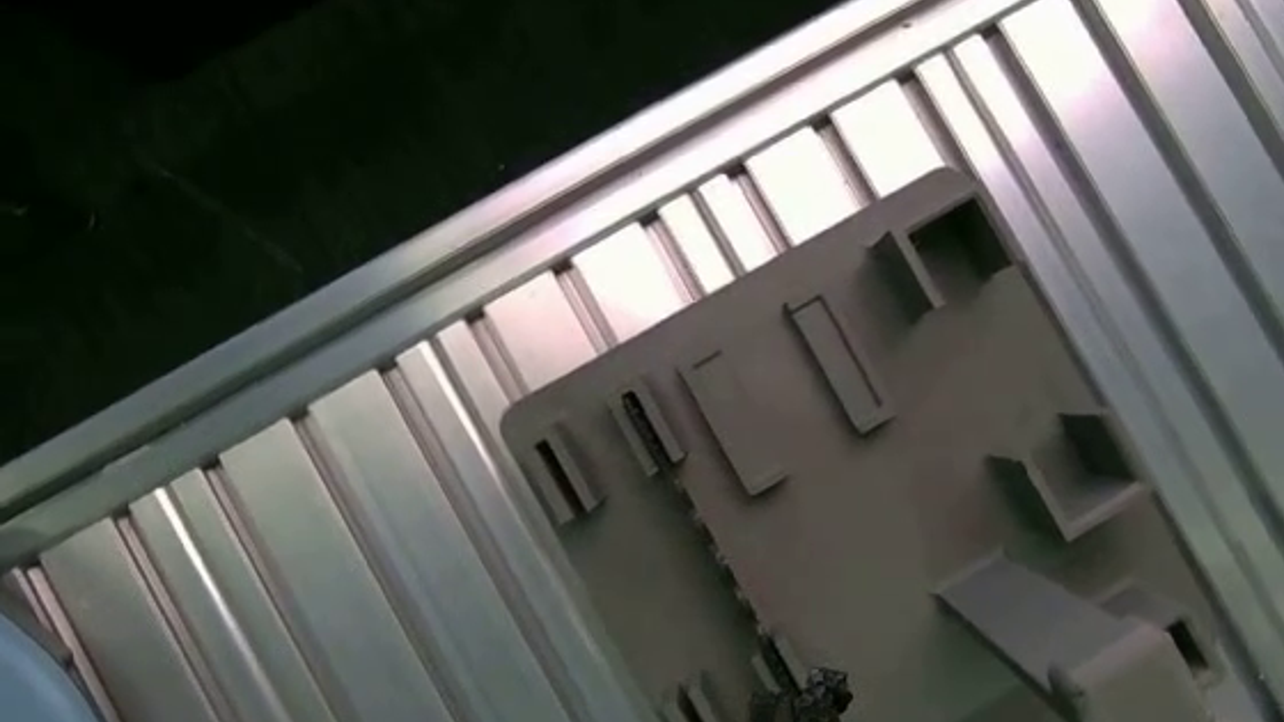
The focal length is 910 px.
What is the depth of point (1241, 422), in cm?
36.4
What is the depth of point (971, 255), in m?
0.355
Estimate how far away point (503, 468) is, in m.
0.357
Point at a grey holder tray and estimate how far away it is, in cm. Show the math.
Pixel: (858, 466)
Edge pixels: (647, 689), (1114, 429)
Size in the image = √((1114 - 647)² + (689 - 429)²) = 534 px
True size ≈ 19.8 cm
Depth = focal length · true size / size in the image = 910 · 19.8 / 534 = 33.7 cm
